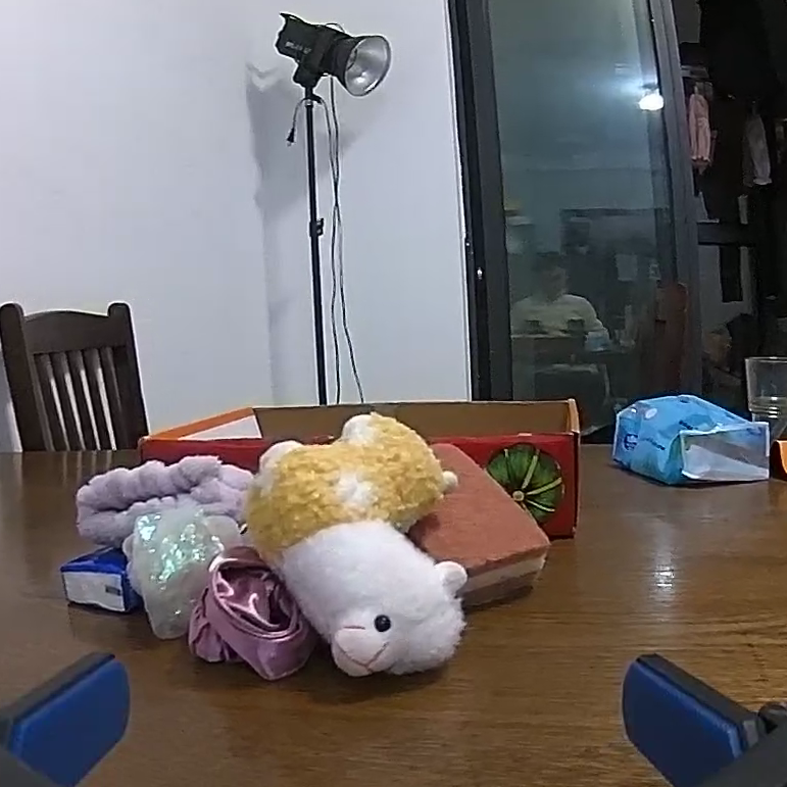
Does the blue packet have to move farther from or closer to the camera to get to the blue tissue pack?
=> closer
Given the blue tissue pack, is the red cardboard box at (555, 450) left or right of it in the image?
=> right
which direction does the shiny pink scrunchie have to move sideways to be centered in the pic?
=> right
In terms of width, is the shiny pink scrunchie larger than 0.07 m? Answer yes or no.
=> no
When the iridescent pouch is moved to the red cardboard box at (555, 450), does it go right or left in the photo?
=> right
